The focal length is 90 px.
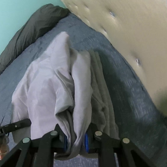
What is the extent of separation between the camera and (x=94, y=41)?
36.9 centimetres

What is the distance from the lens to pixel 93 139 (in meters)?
0.076

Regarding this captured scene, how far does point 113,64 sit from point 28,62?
23.99 inches

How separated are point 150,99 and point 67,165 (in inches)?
11.33

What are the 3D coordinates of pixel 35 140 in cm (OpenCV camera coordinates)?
(-4.6, 5.5, 6.7)

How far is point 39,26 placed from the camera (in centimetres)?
66.5

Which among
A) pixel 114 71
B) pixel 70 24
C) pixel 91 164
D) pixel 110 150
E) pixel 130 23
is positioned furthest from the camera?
pixel 70 24

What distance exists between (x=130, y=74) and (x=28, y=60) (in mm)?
687

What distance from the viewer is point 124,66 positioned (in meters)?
0.259

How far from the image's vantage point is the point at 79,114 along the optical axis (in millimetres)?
96

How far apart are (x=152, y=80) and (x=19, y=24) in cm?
120.5

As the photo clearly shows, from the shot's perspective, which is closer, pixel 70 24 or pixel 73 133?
pixel 73 133

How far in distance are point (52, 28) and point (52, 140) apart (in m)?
0.927

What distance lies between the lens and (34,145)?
0.060m

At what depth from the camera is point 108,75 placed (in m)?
0.268

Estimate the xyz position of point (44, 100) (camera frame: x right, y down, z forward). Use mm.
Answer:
(-70, 29, 151)

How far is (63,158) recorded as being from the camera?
7.5cm

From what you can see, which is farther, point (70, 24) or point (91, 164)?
point (70, 24)

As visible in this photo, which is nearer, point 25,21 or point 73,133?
point 73,133

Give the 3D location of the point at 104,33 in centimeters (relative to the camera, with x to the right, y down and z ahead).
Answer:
(8.5, -20.2, 31.8)

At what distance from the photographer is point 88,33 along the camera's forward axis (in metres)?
0.416

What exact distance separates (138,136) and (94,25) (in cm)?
44.6

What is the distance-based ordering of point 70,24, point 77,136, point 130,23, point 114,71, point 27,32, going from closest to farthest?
1. point 77,136
2. point 130,23
3. point 114,71
4. point 70,24
5. point 27,32
